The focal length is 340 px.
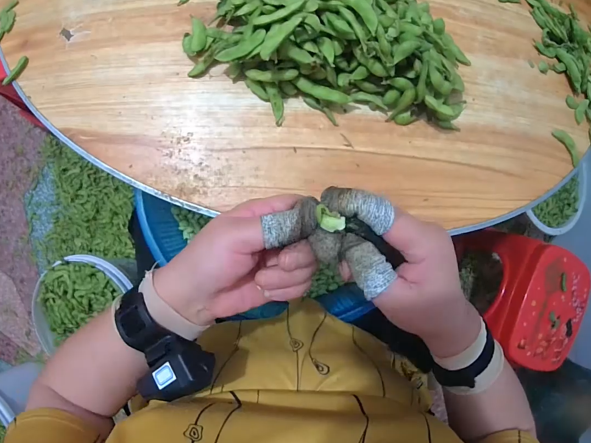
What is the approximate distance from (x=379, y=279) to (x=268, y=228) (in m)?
0.078

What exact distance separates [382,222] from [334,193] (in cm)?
3.5

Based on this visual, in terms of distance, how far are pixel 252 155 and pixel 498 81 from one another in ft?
0.962

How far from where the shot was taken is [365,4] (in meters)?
0.240

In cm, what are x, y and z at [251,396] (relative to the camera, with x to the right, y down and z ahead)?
(-3.3, 15.2, 26.4)

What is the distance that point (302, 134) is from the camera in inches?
11.58

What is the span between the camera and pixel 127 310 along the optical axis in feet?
0.762

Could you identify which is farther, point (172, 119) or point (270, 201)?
point (172, 119)

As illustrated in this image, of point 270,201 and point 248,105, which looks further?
point 248,105

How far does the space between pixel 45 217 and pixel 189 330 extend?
1.118m

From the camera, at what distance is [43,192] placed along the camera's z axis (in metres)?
0.988

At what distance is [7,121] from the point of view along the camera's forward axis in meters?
0.992

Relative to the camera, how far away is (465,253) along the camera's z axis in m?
1.330

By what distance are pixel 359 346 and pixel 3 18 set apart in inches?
24.65

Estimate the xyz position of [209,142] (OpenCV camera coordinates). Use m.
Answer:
(-0.076, -0.070, 0.288)

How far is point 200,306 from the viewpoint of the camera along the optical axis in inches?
9.18

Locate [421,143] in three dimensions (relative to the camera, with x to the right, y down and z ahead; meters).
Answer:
(0.123, -0.071, 0.302)

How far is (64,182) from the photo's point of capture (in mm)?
992

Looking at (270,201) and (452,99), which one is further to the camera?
(452,99)

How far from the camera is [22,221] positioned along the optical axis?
99.6cm

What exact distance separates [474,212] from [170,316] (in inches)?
11.42
